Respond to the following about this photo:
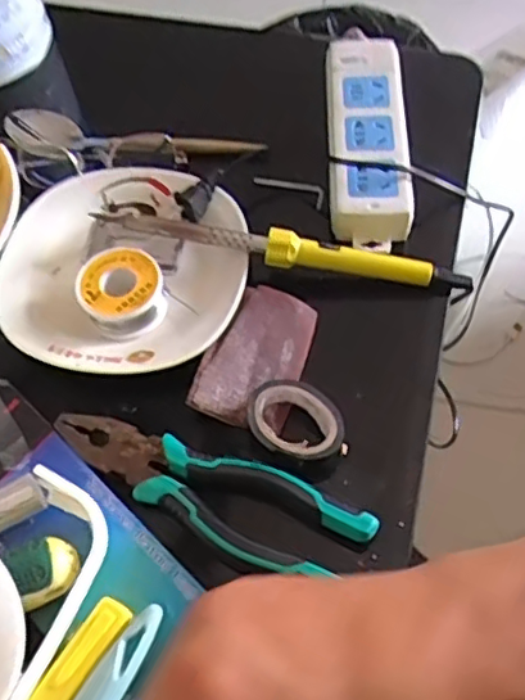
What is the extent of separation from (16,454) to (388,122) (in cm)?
33.3

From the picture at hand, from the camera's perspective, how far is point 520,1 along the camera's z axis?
1.038 meters

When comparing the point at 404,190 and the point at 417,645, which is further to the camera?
the point at 404,190

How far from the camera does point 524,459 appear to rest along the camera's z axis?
890mm

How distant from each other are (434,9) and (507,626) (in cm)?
123.5

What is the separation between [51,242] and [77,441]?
0.147m

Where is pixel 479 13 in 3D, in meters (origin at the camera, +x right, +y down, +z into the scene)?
(0.334, -0.518, 1.136)

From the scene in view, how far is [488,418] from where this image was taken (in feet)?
2.965

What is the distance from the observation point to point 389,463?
1.431ft

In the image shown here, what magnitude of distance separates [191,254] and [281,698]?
0.347 meters

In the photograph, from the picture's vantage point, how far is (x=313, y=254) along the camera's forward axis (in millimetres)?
480

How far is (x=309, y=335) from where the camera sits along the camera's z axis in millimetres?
476

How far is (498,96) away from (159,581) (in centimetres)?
88.0

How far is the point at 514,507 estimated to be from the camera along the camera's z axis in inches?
34.63

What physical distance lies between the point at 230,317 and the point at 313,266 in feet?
0.227

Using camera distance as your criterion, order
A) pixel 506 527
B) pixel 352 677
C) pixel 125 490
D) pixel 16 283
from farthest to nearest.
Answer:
pixel 506 527 > pixel 16 283 > pixel 125 490 > pixel 352 677

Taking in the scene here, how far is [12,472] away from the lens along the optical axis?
0.431m

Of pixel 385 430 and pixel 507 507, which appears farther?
pixel 507 507

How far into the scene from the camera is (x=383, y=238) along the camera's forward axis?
507 millimetres

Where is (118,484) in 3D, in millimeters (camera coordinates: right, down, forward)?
(-83, 78, 426)

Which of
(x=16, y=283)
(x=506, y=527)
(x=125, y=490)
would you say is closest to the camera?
(x=125, y=490)

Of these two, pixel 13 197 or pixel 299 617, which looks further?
pixel 13 197

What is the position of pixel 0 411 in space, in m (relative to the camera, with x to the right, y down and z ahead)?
(-0.160, 0.038, 0.458)
